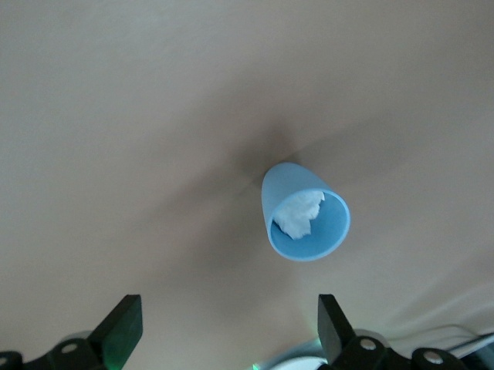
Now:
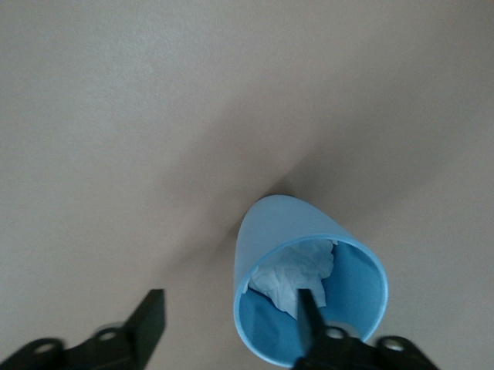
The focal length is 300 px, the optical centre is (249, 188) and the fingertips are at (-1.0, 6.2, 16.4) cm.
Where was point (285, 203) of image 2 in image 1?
[294, 169]
